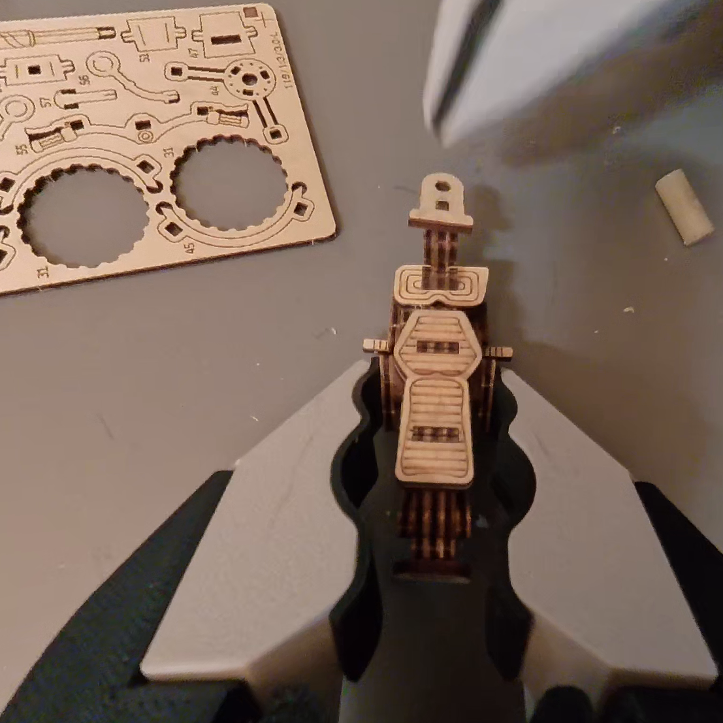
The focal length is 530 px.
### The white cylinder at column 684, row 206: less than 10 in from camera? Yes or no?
yes

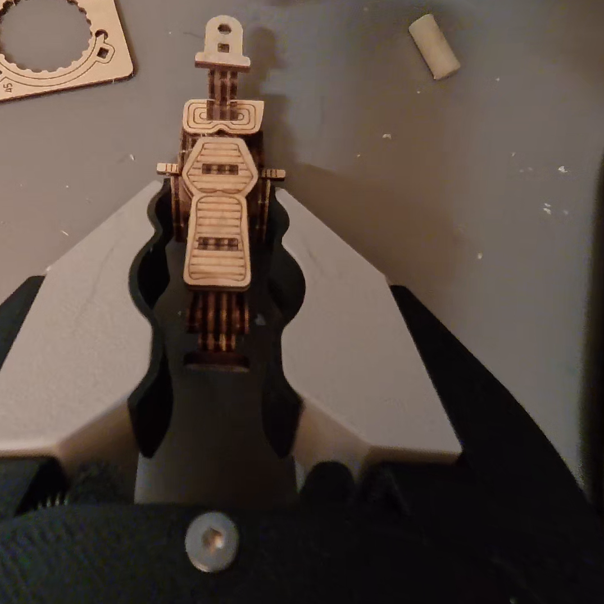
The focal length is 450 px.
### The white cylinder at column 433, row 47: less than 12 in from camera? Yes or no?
yes

